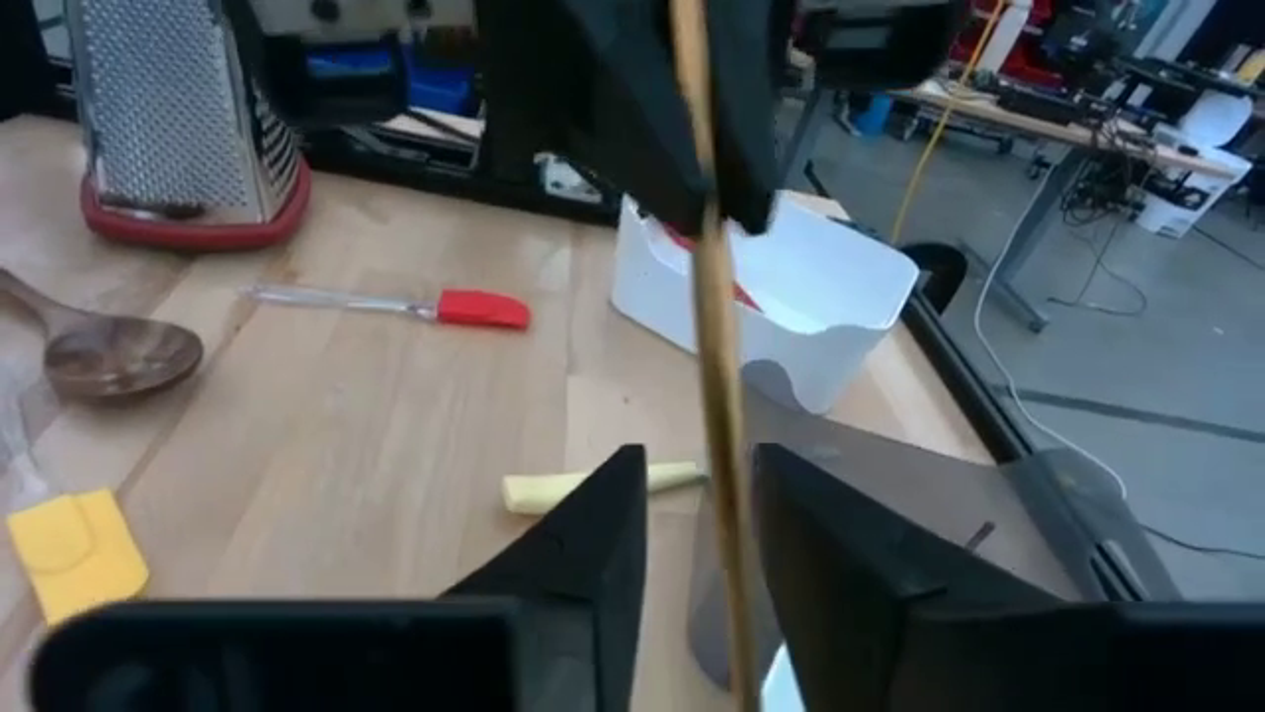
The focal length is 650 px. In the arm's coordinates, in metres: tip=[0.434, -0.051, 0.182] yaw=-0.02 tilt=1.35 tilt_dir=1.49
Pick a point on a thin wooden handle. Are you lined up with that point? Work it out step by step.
Thin wooden handle: pixel (714, 264)
Going straight down, the gripper lands at: (697, 470)
Error right in the image ≈ -0.005 m, after correcting for the viewing angle (in raw pixels, the point is right of the landing spot)
Error up in the image ≈ 0.016 m
Image right, in the arm's axes = (cos(yaw), sin(yaw)) = (cos(-0.02), sin(-0.02)) = (1.000, -0.020)
Image up, in the arm's axes = (-sin(yaw), cos(yaw)) = (0.020, 1.000)
Move = error right * image right + error up * image up = -0.005 * (1.000, -0.020) + 0.016 * (0.020, 1.000) = (-0.005, 0.016) m
New position = tip + move = (0.434, -0.051) + (-0.005, 0.016) = (0.429, -0.035) m
Distance to move = sqrt((-0.005)^2 + 0.016^2) = 0.017 m
Lined up (within 0.02 m)? 0.017 < 0.02, so yes
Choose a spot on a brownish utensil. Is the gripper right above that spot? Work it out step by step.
Brownish utensil: pixel (115, 356)
Going straight down, the gripper lands at: (697, 470)
Error right in the image ≈ -0.231 m
Error up in the image ≈ 0.173 m
Image right, in the arm's axes = (cos(yaw), sin(yaw)) = (cos(-0.02), sin(-0.02)) = (1.000, -0.020)
Image up, in the arm's axes = (-sin(yaw), cos(yaw)) = (0.020, 1.000)
Move = error right * image right + error up * image up = -0.231 * (1.000, -0.020) + 0.173 * (0.020, 1.000) = (-0.228, 0.178) m
New position = tip + move = (0.434, -0.051) + (-0.228, 0.178) = (0.206, 0.127) m
Distance to move = sqrt((-0.228)^2 + 0.178^2) = 0.289 m
Lined up (within 0.02 m)? 0.289 >= 0.02, so no
